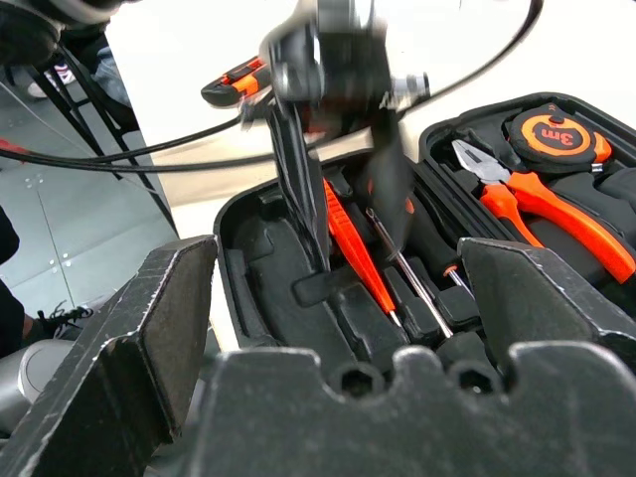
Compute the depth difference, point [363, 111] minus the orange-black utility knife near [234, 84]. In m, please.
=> -0.16 metres.
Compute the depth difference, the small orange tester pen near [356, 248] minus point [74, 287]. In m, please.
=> -0.90 metres.
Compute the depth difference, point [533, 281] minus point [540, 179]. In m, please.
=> -0.19 metres.
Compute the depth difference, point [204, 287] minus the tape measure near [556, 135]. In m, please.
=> -0.18 metres.
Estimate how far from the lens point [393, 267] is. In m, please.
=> 0.22 metres.
